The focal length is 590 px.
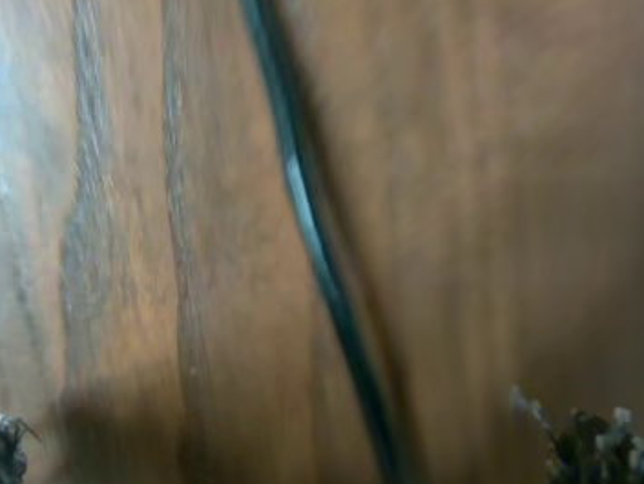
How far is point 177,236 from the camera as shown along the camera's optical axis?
10.7 cm

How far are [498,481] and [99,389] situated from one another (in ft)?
0.280

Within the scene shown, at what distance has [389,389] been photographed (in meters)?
0.120

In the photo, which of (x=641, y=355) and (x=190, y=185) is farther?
(x=641, y=355)

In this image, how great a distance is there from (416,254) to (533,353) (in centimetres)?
3.3

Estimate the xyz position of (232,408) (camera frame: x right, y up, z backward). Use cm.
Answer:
(-1.8, -3.2, -11.3)

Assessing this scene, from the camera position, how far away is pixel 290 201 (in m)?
0.111

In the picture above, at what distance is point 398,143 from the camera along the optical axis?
0.114 m

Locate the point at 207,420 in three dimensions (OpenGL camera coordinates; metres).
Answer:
(-0.022, -0.035, -0.113)

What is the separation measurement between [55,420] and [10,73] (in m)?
0.063

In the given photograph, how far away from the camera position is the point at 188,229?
10.7 cm

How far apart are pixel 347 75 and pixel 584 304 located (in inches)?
2.66

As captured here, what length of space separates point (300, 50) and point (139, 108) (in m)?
0.031

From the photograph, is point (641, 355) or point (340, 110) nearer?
point (340, 110)

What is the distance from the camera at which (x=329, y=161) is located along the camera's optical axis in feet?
0.365

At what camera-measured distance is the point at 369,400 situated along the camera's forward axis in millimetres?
118

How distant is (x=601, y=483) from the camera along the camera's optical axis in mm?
86

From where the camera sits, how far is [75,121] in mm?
101

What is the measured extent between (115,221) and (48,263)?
0.56 inches

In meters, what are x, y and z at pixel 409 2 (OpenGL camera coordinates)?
(0.016, 0.043, -0.111)

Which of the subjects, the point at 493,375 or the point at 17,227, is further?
the point at 493,375
